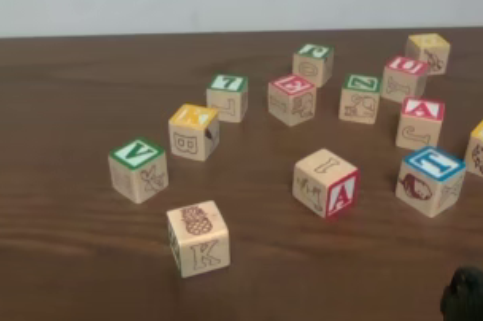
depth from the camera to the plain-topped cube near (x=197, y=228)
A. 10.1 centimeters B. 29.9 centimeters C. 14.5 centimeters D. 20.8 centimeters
B
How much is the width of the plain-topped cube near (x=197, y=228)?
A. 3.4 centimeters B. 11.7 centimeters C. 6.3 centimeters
A
